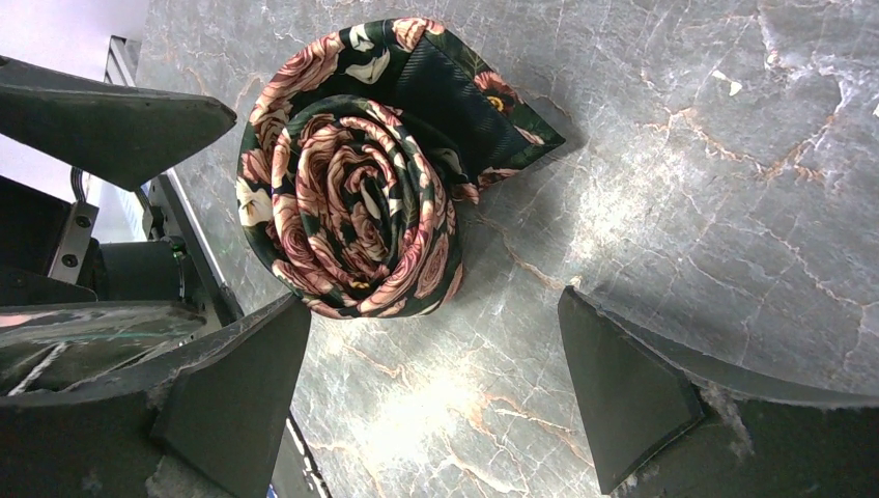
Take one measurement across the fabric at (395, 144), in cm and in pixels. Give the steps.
Real size ≈ 9.3 cm
Endpoints: (287, 285), (469, 48)
Apparent size = √((469 - 287)² + (285 - 48)²) = 299 px
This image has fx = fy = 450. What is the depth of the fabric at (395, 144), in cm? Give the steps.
Distance from the camera = focal length · real size / apparent size = 450 · 9.3 / 299 = 14.0 cm
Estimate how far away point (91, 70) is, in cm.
51.0
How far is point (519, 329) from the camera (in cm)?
17.6
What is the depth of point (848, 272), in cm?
11.2
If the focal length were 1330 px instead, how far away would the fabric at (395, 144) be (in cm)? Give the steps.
Distance from the camera = focal length · real size / apparent size = 1330 · 9.3 / 299 = 41.4 cm
